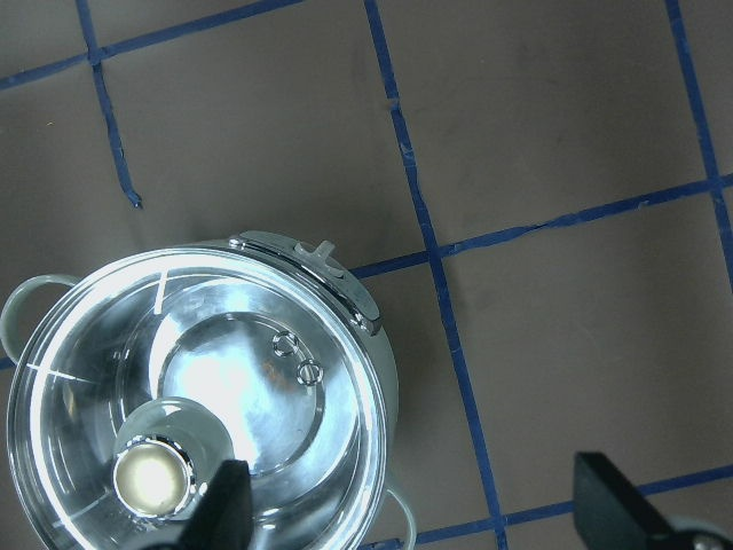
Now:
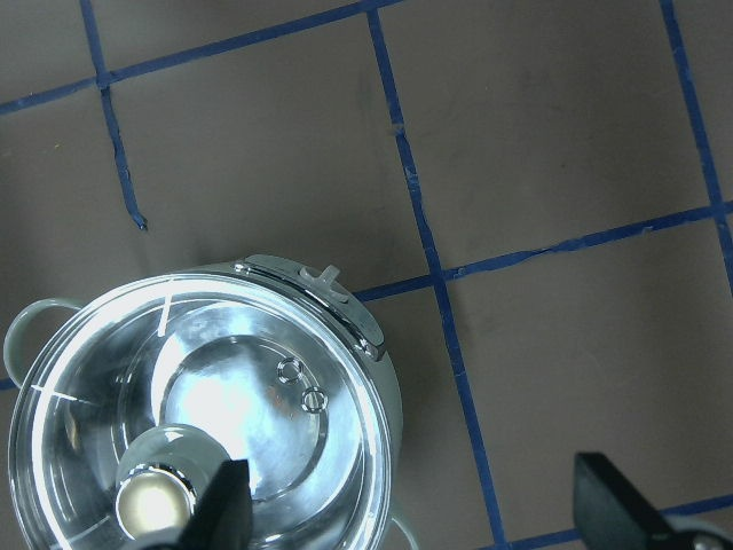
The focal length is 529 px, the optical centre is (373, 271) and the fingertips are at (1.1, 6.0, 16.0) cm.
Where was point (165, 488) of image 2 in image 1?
[162, 459]
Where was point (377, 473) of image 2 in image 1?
[373, 446]
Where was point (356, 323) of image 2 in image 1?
[352, 298]
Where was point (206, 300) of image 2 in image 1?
[202, 276]
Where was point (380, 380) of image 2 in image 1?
[376, 355]
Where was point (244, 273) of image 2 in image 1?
[239, 248]
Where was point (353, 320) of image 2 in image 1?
[348, 295]
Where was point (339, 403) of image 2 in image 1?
[335, 377]
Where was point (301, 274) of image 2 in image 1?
[297, 249]
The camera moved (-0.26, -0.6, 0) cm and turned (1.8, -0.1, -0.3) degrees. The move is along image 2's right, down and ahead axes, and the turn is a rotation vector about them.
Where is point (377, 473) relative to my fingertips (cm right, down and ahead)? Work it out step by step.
In image 1: (373, 446)
Lens distortion: small
Corrected for the turn = (373, 446) rotated by (-1.8, 0.1, 0.3) degrees = (373, 465)
Parallax in y = 465 − 473 = -8 px, too small to triangulate
Depth by eye ≈ 33.0 cm
Right of the camera = (x − centre x) × depth ÷ focal length = (377 − 373) × 33.0 ÷ 529 = 0.2 cm
Down from the camera = (y − centre y) × depth ÷ focal length = (473 − 271) × 33.0 ÷ 529 = 12.6 cm
From the fingertips = (right, down, depth) − fingertips = (0.2, 12.6, 33.0) − (1.1, 6.0, 16.0) = (-0.9, 6.6, 17.0) cm
Between the fingers? no
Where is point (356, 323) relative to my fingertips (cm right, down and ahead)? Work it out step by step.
In image 1: (352, 298)
Lens distortion: small
Corrected for the turn = (352, 298) rotated by (-1.8, 0.1, 0.3) degrees = (353, 315)
Parallax in y = 315 − 323 = -8 px, too small to triangulate
Depth by eye ≈ 36.3 cm
Right of the camera = (x − centre x) × depth ÷ focal length = (356 − 373) × 36.3 ÷ 529 = -1.2 cm
Down from the camera = (y − centre y) × depth ÷ focal length = (323 − 271) × 36.3 ÷ 529 = 3.6 cm
From the fingertips = (right, down, depth) − fingertips = (-1.2, 3.6, 36.3) − (1.1, 6.0, 16.0) = (-2.3, -2.4, 20.3) cm
Between the fingers? no
